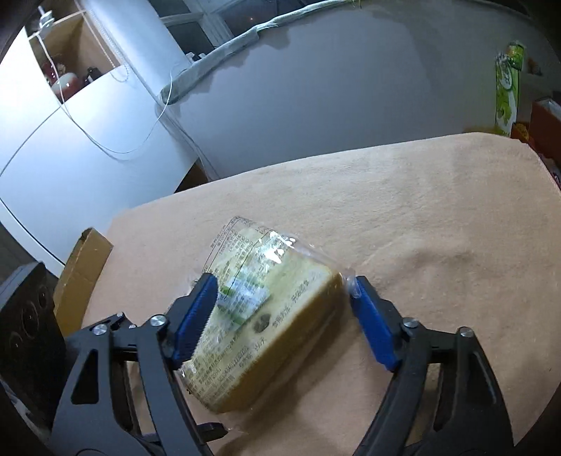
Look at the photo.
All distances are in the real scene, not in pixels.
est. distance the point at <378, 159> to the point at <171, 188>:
72.0 cm.
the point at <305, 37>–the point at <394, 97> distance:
28.6 cm.
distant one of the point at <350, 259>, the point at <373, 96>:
The point at <373, 96>.
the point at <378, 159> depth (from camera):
17.8 cm.
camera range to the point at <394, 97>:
45.9 cm.
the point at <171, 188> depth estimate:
70.6 cm.
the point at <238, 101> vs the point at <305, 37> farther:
The point at <238, 101>.
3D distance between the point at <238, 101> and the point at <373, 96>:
40.0 cm.
